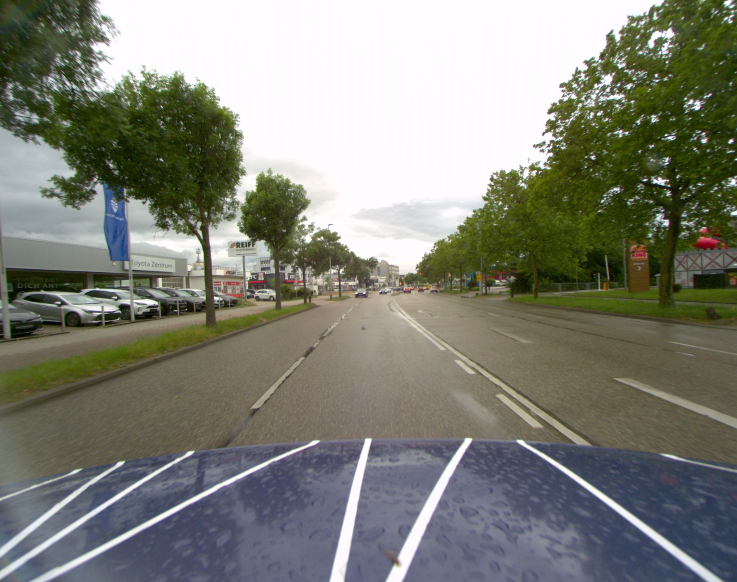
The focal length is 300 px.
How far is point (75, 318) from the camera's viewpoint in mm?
12930

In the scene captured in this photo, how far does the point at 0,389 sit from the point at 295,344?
5.60 meters

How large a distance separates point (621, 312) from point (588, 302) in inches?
208

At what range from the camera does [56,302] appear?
47.0 feet

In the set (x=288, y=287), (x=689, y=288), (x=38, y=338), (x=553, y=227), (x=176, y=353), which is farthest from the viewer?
(x=288, y=287)

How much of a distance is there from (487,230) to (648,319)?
44.8 ft

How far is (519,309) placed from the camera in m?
19.3

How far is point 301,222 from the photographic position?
24.2m

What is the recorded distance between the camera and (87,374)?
217 inches

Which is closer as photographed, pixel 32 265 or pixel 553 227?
pixel 32 265

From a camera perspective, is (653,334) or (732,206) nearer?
(653,334)

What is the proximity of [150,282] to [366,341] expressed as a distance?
76.7ft

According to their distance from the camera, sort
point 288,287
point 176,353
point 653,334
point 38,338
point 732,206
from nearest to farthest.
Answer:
point 176,353 → point 653,334 → point 38,338 → point 732,206 → point 288,287

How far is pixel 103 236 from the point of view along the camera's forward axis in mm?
13104

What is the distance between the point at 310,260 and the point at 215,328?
1807cm

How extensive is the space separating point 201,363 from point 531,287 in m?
40.0

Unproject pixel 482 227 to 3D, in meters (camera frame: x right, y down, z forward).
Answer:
(10.39, -5.81, 26.98)

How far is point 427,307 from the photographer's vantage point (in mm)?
22454

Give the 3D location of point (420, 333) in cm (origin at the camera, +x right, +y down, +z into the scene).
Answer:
(181, 150, 1040)

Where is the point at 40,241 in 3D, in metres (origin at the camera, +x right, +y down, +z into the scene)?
(-17.03, -2.57, 15.39)

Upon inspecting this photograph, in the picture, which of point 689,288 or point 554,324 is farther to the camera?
point 689,288

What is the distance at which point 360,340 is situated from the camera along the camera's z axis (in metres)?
9.40

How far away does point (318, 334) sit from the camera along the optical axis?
439 inches
